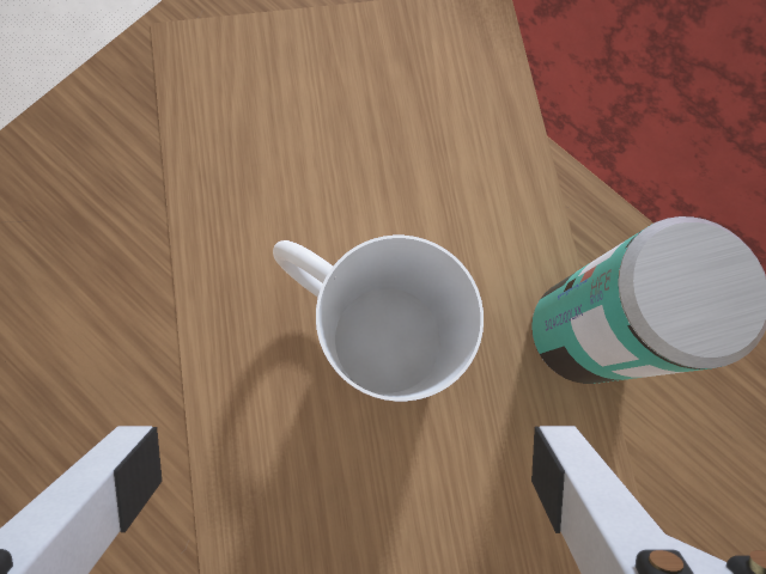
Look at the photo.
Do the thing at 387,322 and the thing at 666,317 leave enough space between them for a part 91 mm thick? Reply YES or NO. NO
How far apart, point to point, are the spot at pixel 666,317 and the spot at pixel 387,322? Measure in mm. 161 mm
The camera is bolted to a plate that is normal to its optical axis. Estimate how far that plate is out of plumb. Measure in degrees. 76°
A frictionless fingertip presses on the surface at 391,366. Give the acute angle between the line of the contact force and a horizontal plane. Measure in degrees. 90°
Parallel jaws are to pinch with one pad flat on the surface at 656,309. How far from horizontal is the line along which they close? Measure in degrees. 90°
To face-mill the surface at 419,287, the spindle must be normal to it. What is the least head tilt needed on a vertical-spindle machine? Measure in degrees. 85°
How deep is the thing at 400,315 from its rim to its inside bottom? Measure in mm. 84 mm
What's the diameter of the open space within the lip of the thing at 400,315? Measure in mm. 75 mm
